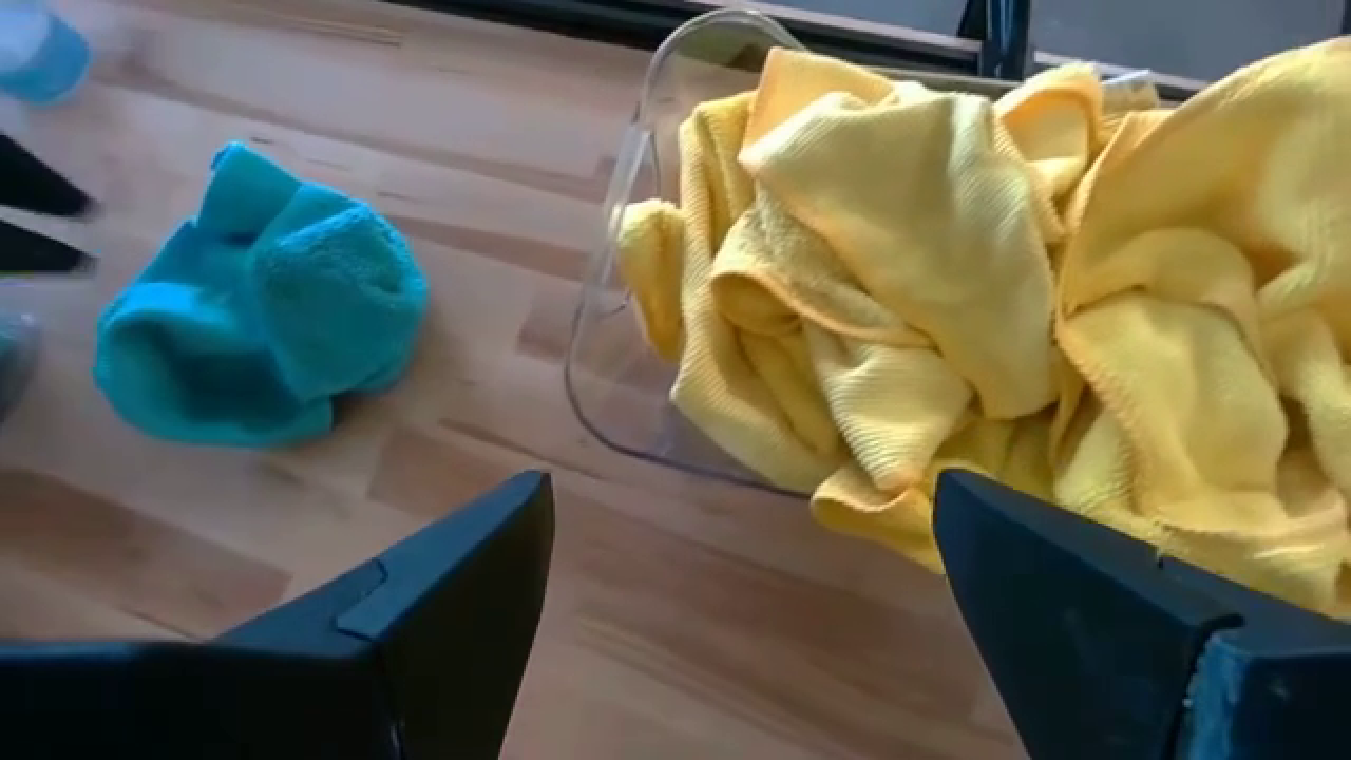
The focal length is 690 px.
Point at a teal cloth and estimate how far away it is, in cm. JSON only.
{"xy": [264, 317], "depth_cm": 29.4}
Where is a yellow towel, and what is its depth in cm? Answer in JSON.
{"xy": [1016, 286], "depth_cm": 19.8}
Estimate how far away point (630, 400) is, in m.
0.329
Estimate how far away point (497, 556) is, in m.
0.081
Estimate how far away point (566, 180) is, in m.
0.366
